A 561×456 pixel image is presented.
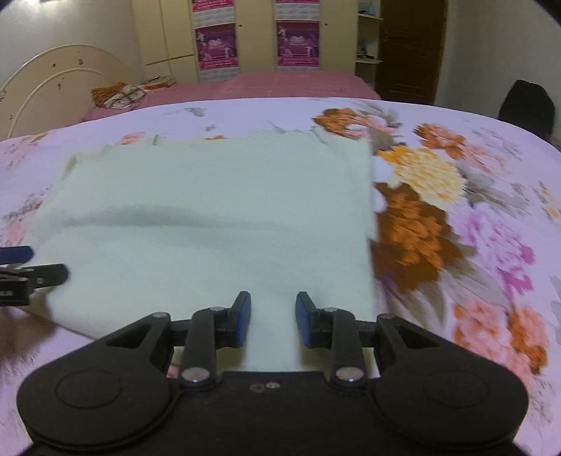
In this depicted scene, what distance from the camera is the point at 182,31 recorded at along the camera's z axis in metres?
1.757

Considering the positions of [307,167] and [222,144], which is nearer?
[307,167]

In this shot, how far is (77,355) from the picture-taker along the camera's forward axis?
0.171 ft

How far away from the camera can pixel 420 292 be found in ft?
0.547

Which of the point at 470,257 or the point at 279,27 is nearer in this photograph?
the point at 470,257

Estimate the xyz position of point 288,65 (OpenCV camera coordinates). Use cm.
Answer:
(12.2, -165.0, 206.6)

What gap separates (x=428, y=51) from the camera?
2073 mm

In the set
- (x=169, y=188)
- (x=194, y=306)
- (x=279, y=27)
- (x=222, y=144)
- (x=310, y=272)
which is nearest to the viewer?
(x=194, y=306)

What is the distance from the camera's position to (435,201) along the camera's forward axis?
23.3cm

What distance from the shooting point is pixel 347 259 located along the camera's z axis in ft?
0.577

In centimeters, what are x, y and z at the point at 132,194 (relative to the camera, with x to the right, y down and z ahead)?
(-15.4, -4.8, 24.6)

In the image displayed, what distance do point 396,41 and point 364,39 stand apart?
0.396 metres

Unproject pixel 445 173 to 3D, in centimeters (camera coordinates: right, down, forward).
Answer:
(21.1, -8.2, 26.7)

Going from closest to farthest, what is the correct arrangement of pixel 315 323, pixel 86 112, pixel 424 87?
pixel 315 323, pixel 86 112, pixel 424 87

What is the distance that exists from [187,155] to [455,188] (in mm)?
324

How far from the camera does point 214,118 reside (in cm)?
39.5

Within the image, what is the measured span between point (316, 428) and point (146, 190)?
10.51 inches

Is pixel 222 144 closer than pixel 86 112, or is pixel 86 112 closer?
pixel 222 144

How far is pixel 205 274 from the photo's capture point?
177 mm

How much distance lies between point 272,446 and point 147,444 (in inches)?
0.94

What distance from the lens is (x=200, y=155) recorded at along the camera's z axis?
0.294 m

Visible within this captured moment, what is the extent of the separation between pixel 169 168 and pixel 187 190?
0.199ft

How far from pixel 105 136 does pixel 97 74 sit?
5.760 ft
